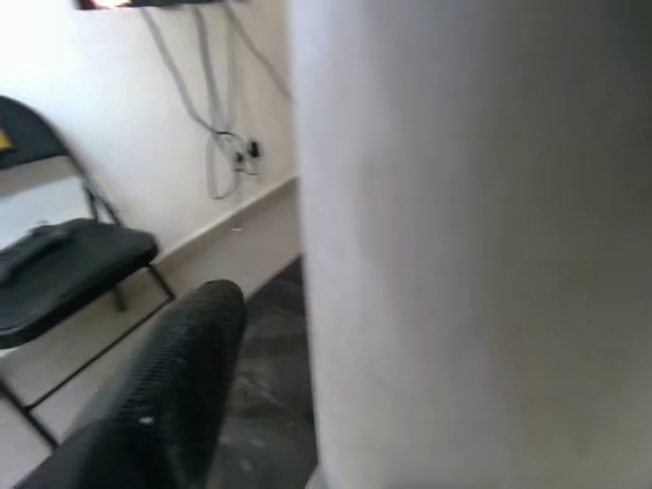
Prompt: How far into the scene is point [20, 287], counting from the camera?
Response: Depth: 80.9 centimeters.

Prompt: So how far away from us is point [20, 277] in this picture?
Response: The depth is 82.8 centimeters.

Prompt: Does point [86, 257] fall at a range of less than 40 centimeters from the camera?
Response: no

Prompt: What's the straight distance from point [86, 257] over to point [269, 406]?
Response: 50.0 centimeters

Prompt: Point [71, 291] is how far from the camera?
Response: Estimated at 79.8 centimeters.

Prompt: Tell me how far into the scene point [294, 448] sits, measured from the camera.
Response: The camera is 81.9 centimeters from point [294, 448].

